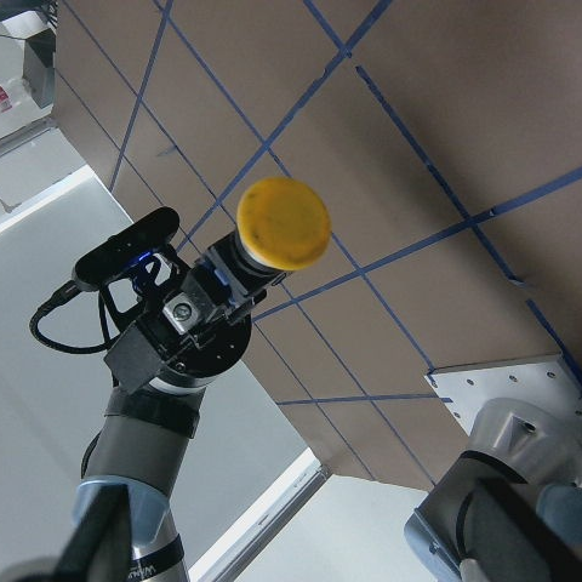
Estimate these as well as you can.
How much is the width of the yellow cap located at <283, 217>? Tell me briefly.
Answer:
The true width of the yellow cap located at <283, 217> is 37 mm.
